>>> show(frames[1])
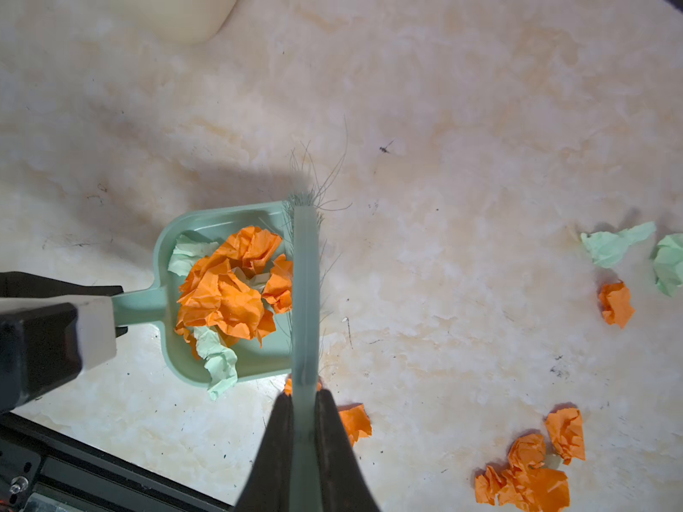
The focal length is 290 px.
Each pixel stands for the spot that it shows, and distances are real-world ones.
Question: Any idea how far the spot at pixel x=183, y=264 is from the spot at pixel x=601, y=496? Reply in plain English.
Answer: Estimated: 22.2 inches.

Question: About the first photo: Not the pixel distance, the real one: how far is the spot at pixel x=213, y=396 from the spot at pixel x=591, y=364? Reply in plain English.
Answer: It's about 17.2 inches.

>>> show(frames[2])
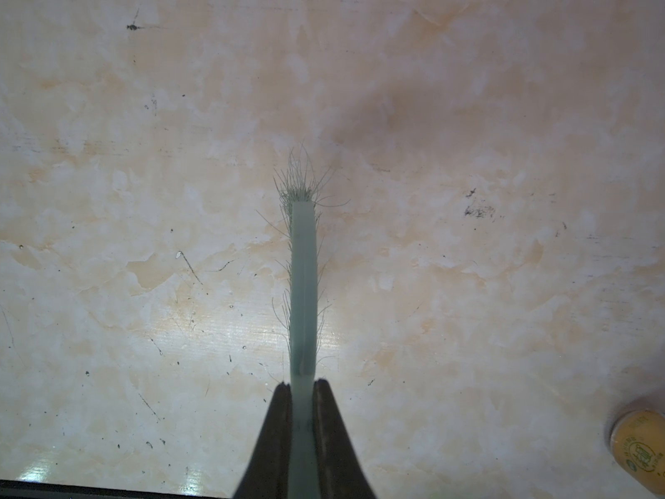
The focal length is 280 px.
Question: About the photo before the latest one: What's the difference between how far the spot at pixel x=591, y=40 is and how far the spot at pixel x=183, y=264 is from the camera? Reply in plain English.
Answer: 4.8 inches farther.

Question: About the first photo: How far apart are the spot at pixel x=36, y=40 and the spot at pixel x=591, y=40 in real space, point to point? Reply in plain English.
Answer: About 23.1 inches apart.

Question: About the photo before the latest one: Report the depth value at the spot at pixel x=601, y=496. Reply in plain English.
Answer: Maybe 16.6 inches.

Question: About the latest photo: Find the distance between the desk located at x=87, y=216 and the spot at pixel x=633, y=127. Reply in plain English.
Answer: Just about 18.8 inches.

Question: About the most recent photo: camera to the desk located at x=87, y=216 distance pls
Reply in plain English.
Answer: Roughly 8.9 inches from the viewpoint.

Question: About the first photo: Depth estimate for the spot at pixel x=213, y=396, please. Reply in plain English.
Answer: The depth is 9.0 inches.

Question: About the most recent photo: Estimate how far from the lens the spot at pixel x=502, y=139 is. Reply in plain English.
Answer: Approximately 10.0 inches.

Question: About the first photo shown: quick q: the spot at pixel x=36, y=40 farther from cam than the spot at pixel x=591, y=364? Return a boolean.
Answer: false

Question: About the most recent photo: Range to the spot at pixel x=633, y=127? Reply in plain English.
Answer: 10.4 inches or so.

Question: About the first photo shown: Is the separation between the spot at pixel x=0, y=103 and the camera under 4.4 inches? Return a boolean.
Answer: false

